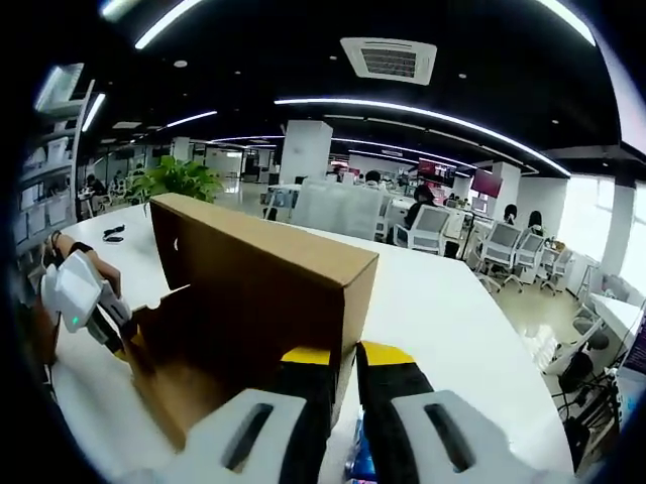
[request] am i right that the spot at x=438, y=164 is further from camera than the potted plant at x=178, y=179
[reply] yep
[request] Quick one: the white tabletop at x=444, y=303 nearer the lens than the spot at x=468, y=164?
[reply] yep
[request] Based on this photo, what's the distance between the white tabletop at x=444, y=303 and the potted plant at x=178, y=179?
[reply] 3.0 feet
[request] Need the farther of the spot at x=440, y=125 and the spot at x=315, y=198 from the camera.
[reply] the spot at x=440, y=125
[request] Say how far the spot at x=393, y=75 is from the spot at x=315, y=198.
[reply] 7.3 feet
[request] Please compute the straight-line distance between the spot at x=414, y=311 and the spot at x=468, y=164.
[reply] 19.8 feet
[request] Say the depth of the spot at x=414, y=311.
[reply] 1.6 feet
